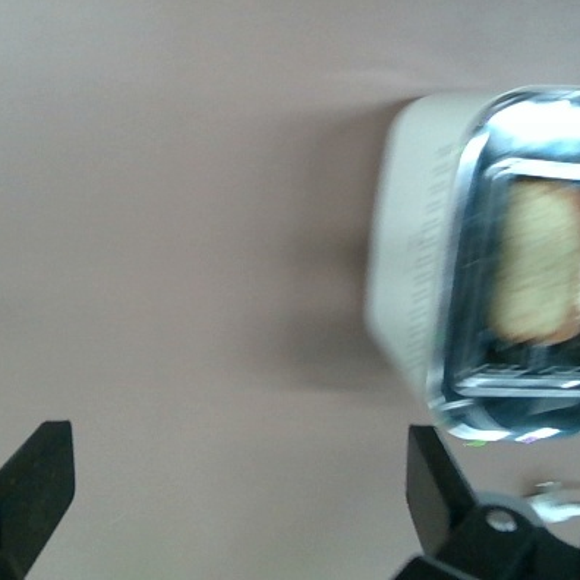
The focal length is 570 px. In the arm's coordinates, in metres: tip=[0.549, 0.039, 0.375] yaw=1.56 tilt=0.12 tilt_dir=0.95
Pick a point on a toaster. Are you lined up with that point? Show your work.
Toaster: at (410, 258)
Spot straight below the gripper: (227, 221)
Offset right in the picture ≈ 0.140 m
Offset up in the picture ≈ -0.015 m
Picture right, in the arm's axes = (cos(yaw), sin(yaw)) = (cos(1.56), sin(1.56)) = (0.011, 1.000)
Picture up, in the arm's axes = (-sin(yaw), cos(yaw)) = (-1.000, 0.011)
Move = offset right × picture right + offset up × picture up = 0.140 × (0.011, 1.000) + (-0.015) × (-1.000, 0.011) = (0.017, 0.140) m
New position = tip + move = (0.549, 0.039) + (0.017, 0.140) = (0.566, 0.179) m
Distance to move = √(0.017² + 0.140²) = 0.141 m
Lined up (within 0.02 m)? 0.141 ≥ 0.02, so no
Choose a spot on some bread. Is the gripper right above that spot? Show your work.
Bread: at (552, 261)
Spot straight below the gripper: (227, 221)
Offset right in the picture ≈ 0.216 m
Offset up in the picture ≈ -0.004 m
Picture right, in the arm's axes = (cos(yaw), sin(yaw)) = (cos(1.56), sin(1.56)) = (0.011, 1.000)
Picture up, in the arm's axes = (-sin(yaw), cos(yaw)) = (-1.000, 0.011)
Move = offset right × picture right + offset up × picture up = 0.216 × (0.011, 1.000) + (-0.004) × (-1.000, 0.011) = (0.006, 0.216) m
New position = tip + move = (0.549, 0.039) + (0.006, 0.216) = (0.555, 0.255) m
Distance to move = √(0.006² + 0.216²) = 0.216 m
Lined up (within 0.02 m)? 0.216 ≥ 0.02, so no
